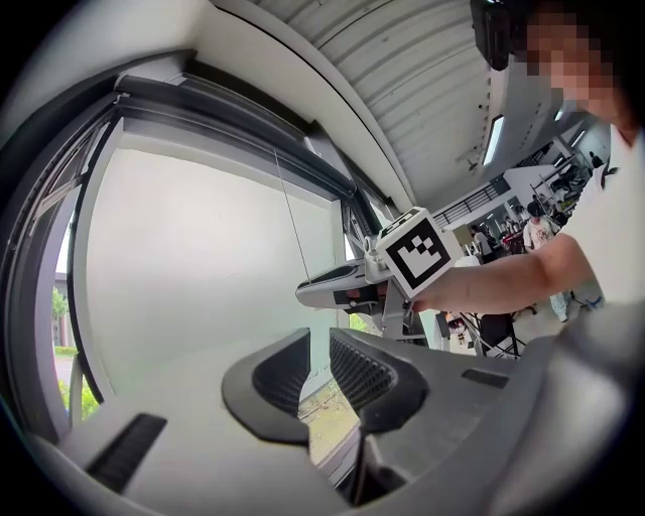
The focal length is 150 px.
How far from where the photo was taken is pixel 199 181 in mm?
288

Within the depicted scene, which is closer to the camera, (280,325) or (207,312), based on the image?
(207,312)

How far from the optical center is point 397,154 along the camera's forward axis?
1.755 metres

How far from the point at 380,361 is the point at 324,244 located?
0.581 m

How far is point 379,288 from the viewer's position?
6.32 inches

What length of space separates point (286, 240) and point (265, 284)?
15.7cm

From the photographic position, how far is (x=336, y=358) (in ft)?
0.308

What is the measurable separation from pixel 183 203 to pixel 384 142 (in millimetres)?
1782

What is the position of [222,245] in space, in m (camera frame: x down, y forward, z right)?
(-0.028, 0.330, -0.237)

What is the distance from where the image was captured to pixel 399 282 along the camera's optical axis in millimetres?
134

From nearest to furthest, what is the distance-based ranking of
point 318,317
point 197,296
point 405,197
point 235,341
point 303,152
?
1. point 197,296
2. point 235,341
3. point 303,152
4. point 318,317
5. point 405,197

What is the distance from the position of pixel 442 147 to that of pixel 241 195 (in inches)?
114.94

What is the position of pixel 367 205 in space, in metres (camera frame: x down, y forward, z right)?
(-0.230, 0.639, 0.207)

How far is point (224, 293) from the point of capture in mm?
324

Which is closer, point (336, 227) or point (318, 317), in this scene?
point (318, 317)

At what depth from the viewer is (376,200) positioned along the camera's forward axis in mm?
1927

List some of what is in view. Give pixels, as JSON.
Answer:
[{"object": "cord", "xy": [290, 213]}]

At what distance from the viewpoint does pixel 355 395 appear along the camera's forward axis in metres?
0.070
